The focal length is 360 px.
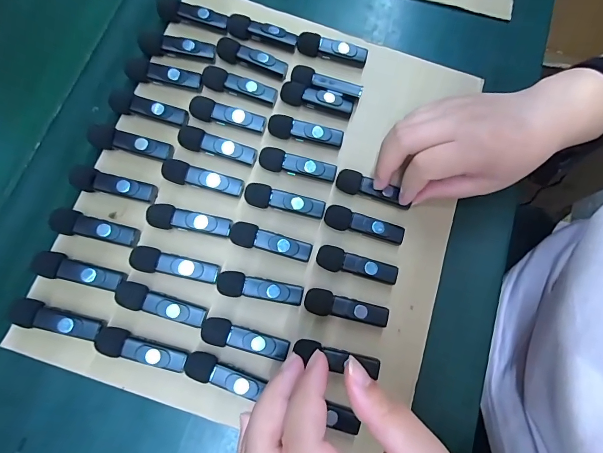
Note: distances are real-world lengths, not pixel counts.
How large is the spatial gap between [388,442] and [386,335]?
0.414 ft

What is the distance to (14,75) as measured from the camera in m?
0.333

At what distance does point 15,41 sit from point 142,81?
138mm

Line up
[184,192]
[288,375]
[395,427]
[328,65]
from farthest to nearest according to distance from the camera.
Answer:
[328,65], [184,192], [288,375], [395,427]

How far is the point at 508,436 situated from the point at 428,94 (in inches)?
12.49

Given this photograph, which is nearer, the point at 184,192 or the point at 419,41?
the point at 184,192

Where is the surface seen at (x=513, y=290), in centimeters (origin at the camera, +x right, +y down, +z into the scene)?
(21.5, 6.4, 36.2)

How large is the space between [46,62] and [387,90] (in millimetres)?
316

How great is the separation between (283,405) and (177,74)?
0.898 feet

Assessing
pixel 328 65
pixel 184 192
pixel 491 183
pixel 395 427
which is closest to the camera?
pixel 395 427

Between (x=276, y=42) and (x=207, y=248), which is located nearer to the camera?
(x=207, y=248)

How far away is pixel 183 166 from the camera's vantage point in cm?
29.5

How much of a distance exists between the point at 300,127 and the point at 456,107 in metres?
0.124

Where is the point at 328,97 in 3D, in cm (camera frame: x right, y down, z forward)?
(2.4, -11.1, 31.2)

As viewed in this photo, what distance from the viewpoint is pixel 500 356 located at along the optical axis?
0.330 m

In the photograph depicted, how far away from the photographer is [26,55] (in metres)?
0.338

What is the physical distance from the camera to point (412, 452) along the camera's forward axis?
15.7cm

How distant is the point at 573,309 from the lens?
242 mm

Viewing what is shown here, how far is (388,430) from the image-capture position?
0.525 ft

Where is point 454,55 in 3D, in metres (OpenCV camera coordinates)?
(0.150, -0.167, 0.349)

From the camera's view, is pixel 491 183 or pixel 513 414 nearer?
pixel 491 183

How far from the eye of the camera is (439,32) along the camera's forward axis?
354mm

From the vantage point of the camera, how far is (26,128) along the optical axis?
1.048 ft
